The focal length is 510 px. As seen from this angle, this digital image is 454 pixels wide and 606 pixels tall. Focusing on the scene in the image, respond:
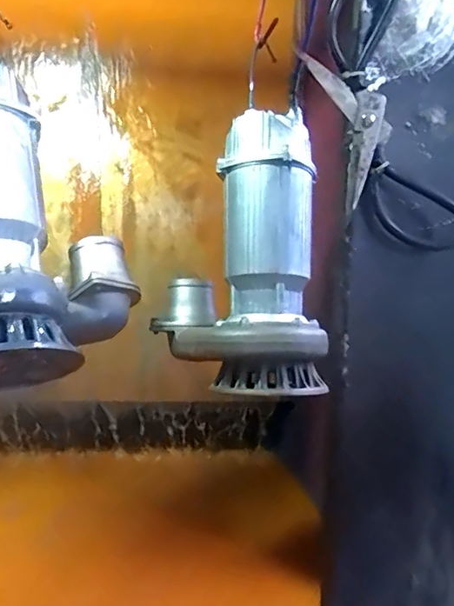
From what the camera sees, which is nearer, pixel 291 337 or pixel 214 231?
pixel 291 337

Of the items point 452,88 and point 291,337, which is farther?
point 291,337

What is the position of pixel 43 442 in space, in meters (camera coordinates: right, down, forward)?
(-0.565, 0.425, 1.562)

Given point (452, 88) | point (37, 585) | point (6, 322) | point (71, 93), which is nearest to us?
point (452, 88)

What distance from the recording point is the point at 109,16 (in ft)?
4.50

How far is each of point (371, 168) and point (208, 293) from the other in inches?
15.68

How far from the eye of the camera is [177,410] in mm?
1543

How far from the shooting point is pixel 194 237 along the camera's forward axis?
1.43 metres

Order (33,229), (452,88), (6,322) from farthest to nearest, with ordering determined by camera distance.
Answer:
(33,229), (6,322), (452,88)

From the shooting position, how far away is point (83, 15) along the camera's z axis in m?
1.36

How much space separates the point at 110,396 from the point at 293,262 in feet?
2.98

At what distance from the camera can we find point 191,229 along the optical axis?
142.5 centimetres

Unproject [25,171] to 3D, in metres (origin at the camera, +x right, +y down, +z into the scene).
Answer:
(-0.236, -0.155, 0.593)

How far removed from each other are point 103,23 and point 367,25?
3.868 ft

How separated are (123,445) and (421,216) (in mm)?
1408

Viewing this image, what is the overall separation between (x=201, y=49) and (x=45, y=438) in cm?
122.5

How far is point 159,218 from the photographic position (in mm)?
1420

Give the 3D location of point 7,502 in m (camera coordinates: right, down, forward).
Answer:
(-0.610, 0.551, 1.414)

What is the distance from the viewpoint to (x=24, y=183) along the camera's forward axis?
1.920 feet

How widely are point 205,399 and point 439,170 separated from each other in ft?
3.70

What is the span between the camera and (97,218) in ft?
4.59

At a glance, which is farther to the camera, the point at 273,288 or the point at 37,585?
the point at 37,585

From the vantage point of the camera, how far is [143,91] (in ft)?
4.62
